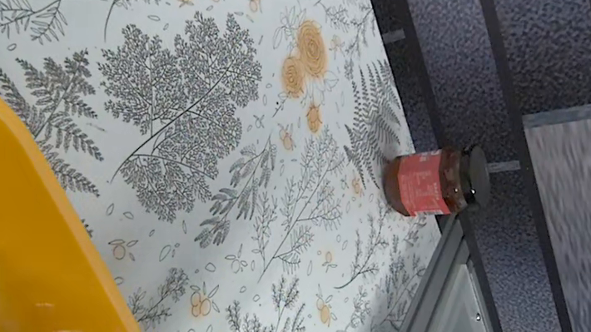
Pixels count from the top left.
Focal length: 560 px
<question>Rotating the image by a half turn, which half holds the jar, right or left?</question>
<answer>Left.</answer>
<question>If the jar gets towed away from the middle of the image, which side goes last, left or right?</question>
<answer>Left.</answer>
